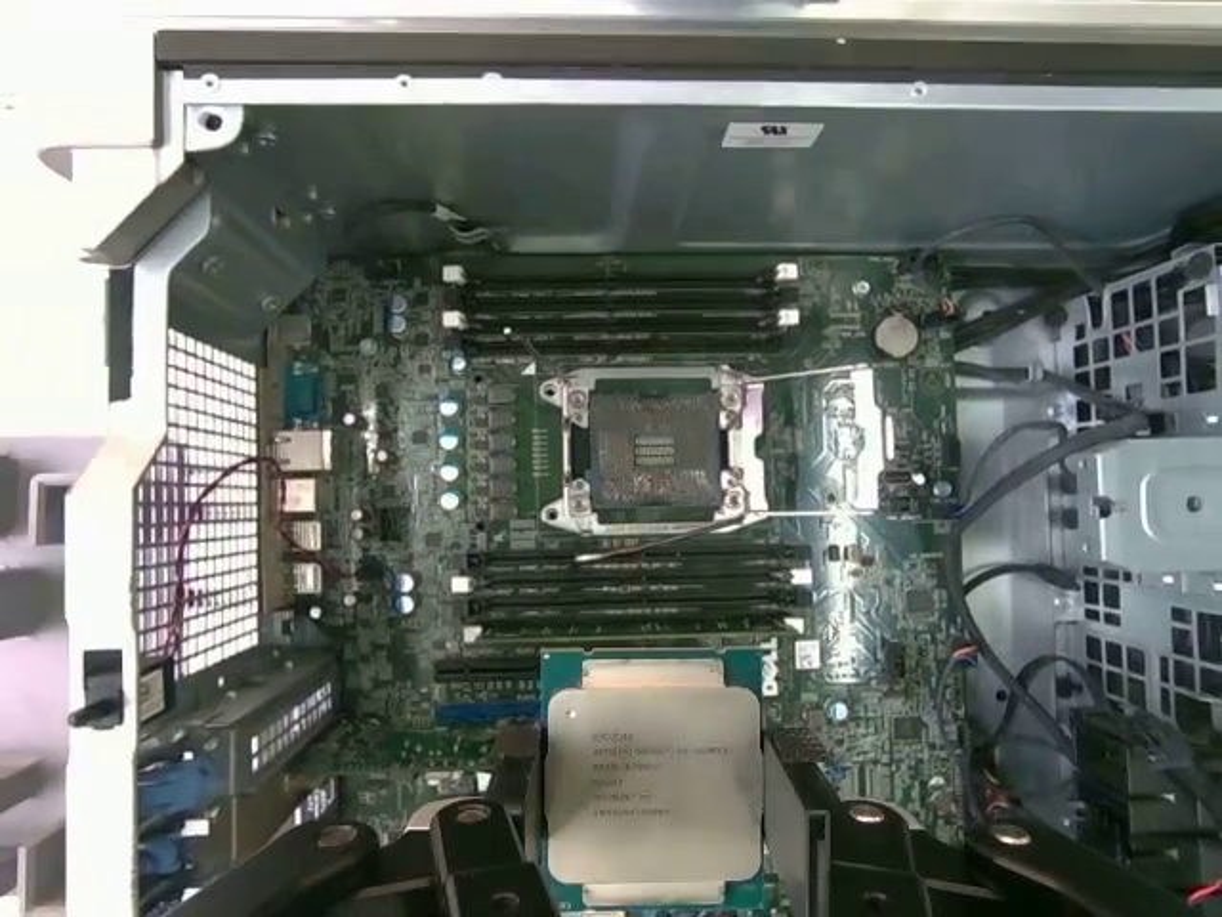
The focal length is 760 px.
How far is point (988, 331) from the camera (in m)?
0.366
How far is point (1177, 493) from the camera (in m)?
0.272
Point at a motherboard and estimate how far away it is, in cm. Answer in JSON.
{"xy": [634, 449], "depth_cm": 34.5}
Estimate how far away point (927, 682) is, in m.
0.350
